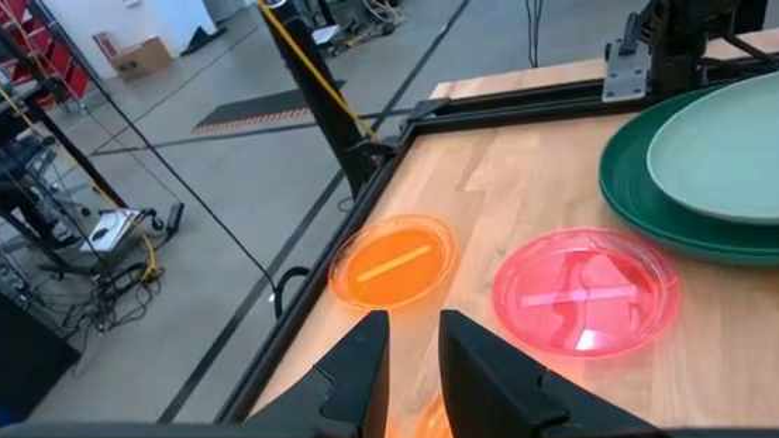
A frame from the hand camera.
Which lateral direction should the dark green plate at (x=716, y=240) be displaced in so that it is horizontally centred in the frame, the camera remaining stationary? -> left
When the dark green plate at (x=716, y=240) is moved to the orange plate at (x=393, y=261), does it go right or left in the photo? -> left
